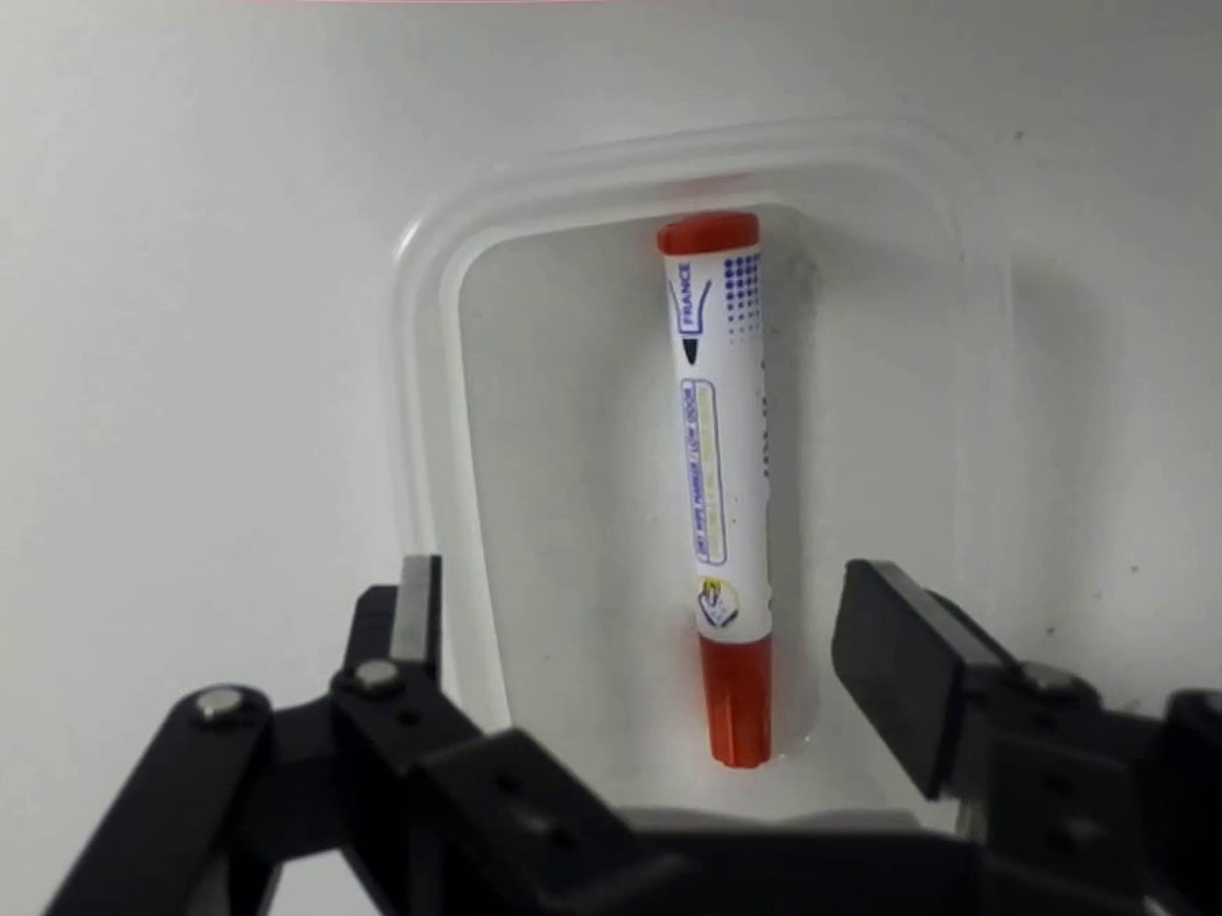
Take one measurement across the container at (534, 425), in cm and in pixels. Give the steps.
True size ≈ 14.6 cm
Edges: (397, 491), (1008, 458)
Size in the image = √((1008 − 397)² + (491 − 458)²) = 612 px
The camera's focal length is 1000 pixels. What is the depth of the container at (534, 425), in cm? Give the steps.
Depth = focal length × true size ÷ size in the image = 1000 × 14.6 ÷ 612 = 23.9 cm
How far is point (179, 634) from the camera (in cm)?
24.5
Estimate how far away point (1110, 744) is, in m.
0.116
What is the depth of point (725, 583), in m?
0.227
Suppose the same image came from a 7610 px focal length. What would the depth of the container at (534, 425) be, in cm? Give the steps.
Depth = focal length × true size ÷ size in the image = 7610 × 14.6 ÷ 612 = 181.5 cm
